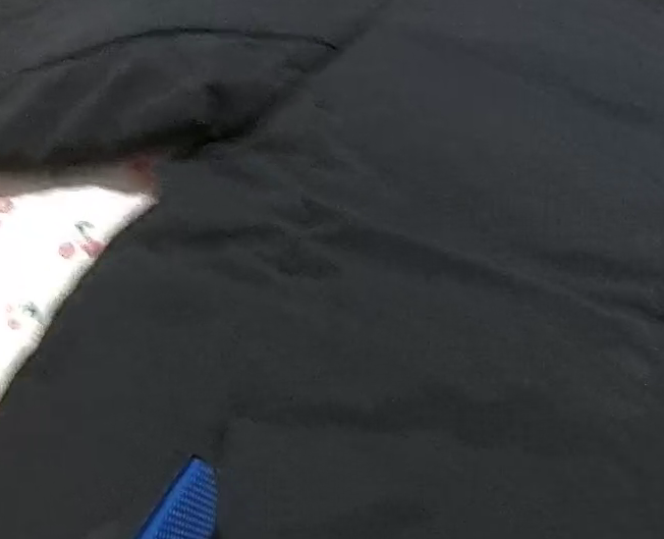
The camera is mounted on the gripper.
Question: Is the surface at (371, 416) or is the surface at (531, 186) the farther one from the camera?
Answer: The surface at (531, 186) is further.

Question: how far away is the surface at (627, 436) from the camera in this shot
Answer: It's about 150 millimetres away.

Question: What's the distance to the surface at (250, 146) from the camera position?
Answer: Maybe 211 millimetres.

